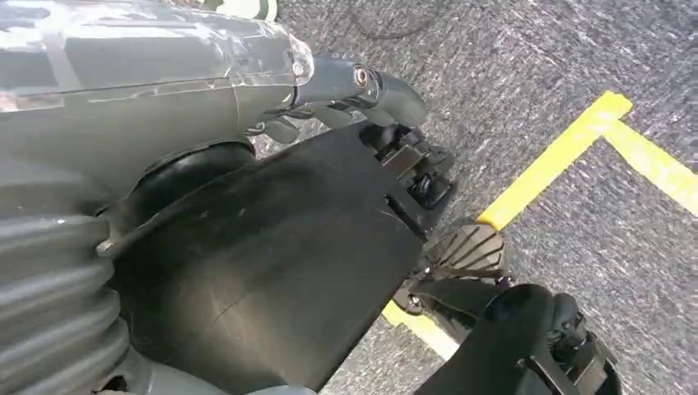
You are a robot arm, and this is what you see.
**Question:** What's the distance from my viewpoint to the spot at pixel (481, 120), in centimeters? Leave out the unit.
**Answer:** 53.6

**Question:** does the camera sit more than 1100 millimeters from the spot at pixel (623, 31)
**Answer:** no

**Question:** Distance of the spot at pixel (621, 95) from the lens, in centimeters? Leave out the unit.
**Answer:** 48.7

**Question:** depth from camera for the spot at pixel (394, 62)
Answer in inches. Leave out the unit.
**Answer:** 21.9

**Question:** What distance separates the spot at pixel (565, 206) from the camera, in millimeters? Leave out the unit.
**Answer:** 523

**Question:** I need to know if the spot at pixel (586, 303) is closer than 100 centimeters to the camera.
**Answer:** yes

